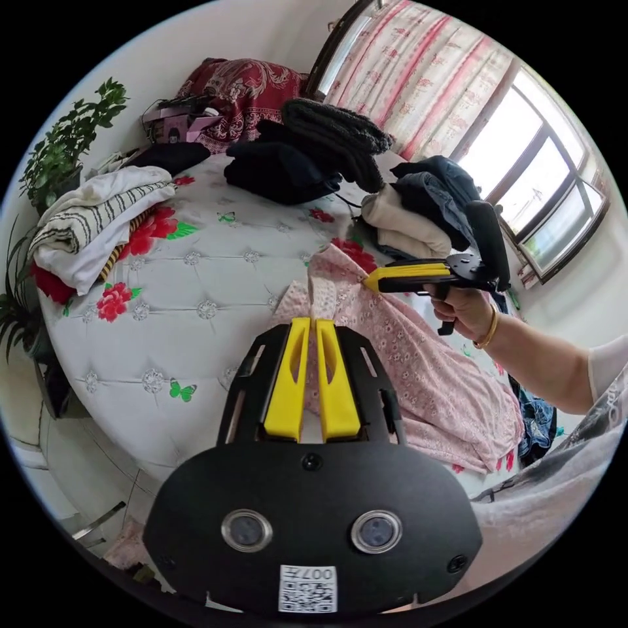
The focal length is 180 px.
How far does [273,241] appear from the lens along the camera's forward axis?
396 millimetres

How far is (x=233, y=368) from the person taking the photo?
0.799 feet

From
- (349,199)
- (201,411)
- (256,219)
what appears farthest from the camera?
(349,199)

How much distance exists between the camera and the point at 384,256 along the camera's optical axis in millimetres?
531

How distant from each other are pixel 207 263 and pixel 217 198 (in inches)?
10.42

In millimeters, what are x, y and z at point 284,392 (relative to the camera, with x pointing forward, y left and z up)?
(74, 13, -31)

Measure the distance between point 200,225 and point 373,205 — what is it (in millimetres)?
431

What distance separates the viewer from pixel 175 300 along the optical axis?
0.838 ft

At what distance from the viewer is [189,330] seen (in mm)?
244

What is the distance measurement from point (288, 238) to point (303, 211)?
0.532 ft

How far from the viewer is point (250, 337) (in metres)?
0.275

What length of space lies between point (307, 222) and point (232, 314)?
0.350m

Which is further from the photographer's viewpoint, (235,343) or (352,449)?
(235,343)

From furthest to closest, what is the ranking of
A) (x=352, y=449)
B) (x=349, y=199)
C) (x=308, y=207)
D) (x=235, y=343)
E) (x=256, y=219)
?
(x=349, y=199) → (x=308, y=207) → (x=256, y=219) → (x=235, y=343) → (x=352, y=449)

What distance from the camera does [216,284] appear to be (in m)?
0.296

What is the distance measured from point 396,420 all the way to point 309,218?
0.548m

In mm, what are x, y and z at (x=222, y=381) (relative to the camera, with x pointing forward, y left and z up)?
(228, 129, -87)

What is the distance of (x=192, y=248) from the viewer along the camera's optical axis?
0.312 m

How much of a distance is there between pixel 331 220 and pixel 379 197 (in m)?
0.168

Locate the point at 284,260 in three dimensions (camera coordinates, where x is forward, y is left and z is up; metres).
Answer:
(0.377, 0.066, 0.125)

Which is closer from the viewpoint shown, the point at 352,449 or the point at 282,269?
the point at 352,449

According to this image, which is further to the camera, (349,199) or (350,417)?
(349,199)

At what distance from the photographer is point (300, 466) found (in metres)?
0.045
